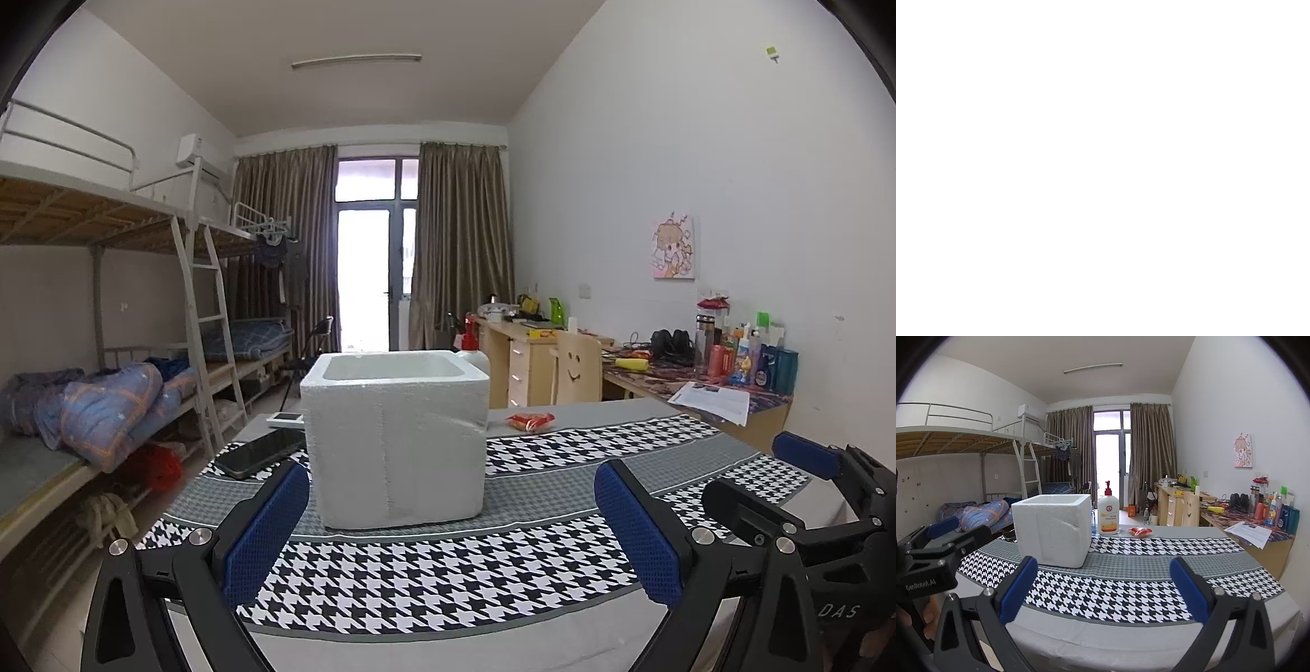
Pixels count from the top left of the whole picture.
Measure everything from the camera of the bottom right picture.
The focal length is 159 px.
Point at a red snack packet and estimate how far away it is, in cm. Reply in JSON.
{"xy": [1140, 531], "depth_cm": 55.9}
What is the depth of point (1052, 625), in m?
0.203
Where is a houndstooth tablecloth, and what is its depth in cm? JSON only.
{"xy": [1116, 584], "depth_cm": 31.9}
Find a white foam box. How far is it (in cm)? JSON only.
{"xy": [1053, 529], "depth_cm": 35.1}
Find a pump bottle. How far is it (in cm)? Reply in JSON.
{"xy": [1108, 514], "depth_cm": 56.8}
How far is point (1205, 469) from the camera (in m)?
1.849
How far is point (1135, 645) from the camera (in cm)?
16.7
